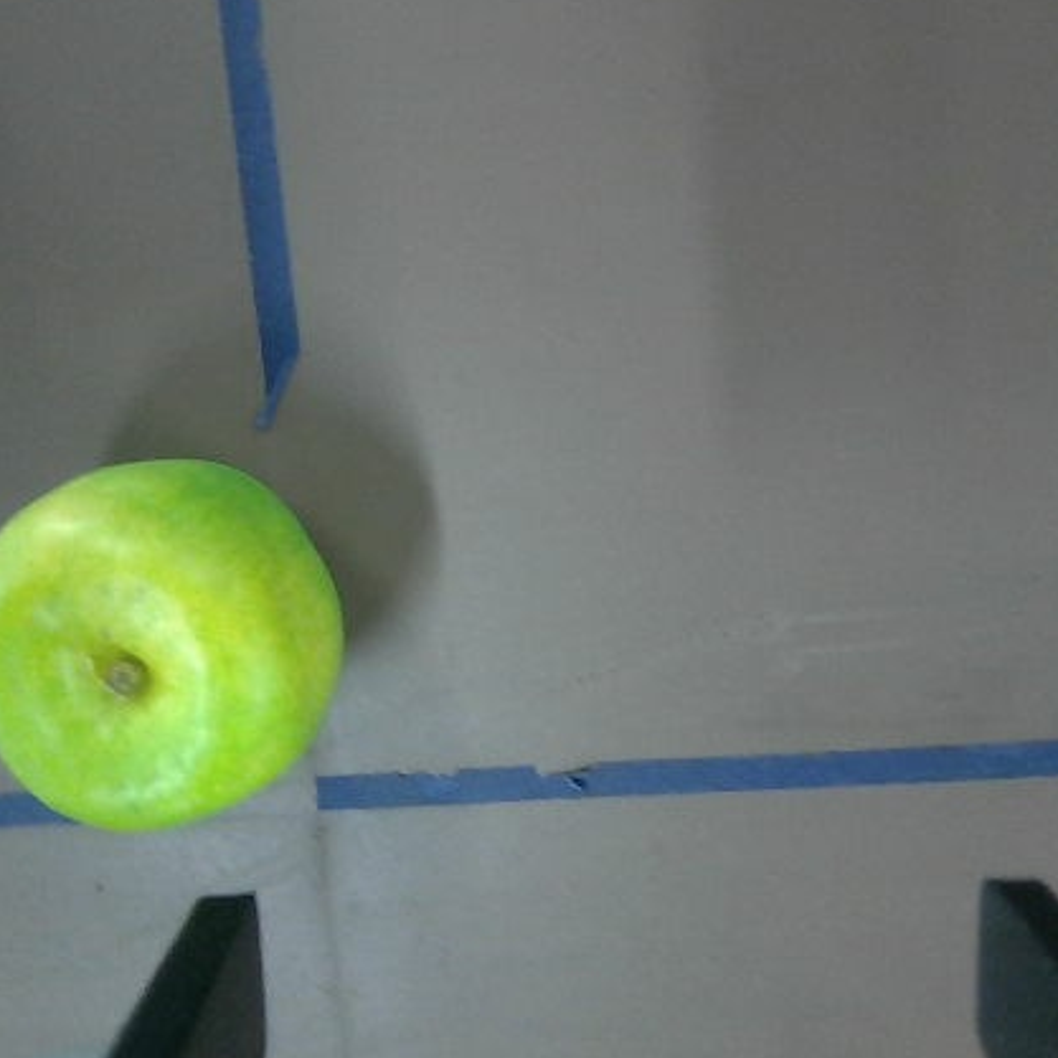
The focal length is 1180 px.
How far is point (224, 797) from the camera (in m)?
0.253
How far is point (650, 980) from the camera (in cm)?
32.1
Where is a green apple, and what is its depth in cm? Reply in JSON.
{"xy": [150, 635], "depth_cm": 24.2}
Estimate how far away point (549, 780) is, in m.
0.311
